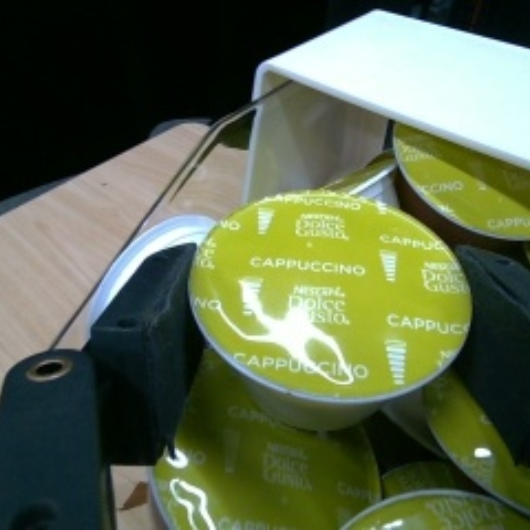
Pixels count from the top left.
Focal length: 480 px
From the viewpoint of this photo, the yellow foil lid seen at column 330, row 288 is 3 inches away.
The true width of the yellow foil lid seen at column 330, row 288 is 2 inches.
